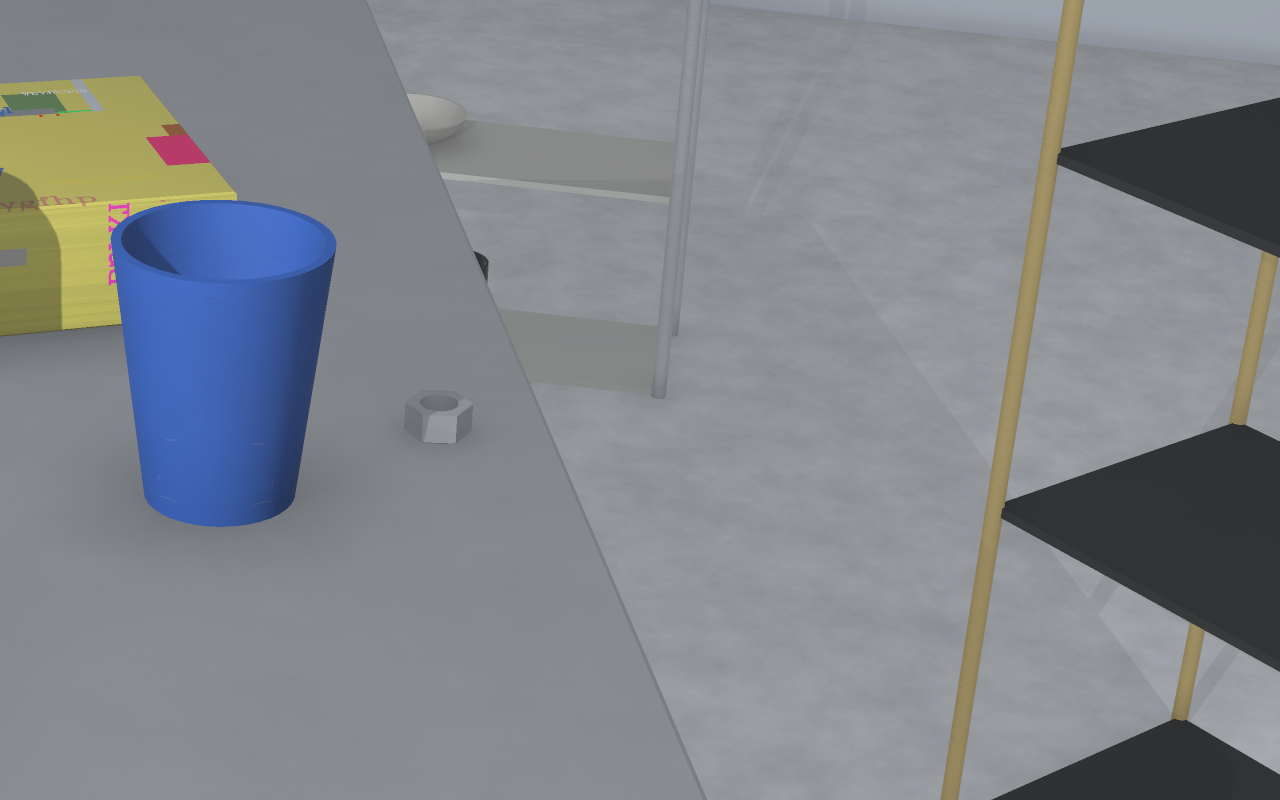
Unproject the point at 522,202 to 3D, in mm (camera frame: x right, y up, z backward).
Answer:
(-141, 237, -3200)

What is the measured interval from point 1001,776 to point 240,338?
1453mm

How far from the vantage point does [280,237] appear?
0.817m

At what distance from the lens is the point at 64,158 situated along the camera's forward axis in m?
0.940

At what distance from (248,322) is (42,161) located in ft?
0.665

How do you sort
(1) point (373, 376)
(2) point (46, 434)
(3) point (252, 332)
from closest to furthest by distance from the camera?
(3) point (252, 332) < (2) point (46, 434) < (1) point (373, 376)

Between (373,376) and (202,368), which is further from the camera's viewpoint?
(373,376)

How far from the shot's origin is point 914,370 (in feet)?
9.329

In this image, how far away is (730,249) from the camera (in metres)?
3.117

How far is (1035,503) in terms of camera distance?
1.945 metres

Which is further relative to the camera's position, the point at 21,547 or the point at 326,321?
the point at 326,321

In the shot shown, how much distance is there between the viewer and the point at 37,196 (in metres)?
0.906

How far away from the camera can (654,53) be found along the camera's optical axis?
12.394 feet

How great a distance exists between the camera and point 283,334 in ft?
2.552

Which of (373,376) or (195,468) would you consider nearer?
(195,468)

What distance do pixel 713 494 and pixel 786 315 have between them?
1.512 ft

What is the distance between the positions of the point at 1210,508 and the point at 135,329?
1315 millimetres

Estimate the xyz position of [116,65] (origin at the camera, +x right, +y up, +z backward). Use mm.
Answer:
(-233, 149, -1186)

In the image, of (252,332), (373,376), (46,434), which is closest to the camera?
(252,332)

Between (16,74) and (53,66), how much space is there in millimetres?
20

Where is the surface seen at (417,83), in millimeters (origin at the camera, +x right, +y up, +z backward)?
(-299, 425, -3571)

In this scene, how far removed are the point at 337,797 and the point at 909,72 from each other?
320.2 cm

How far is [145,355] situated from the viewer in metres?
0.781
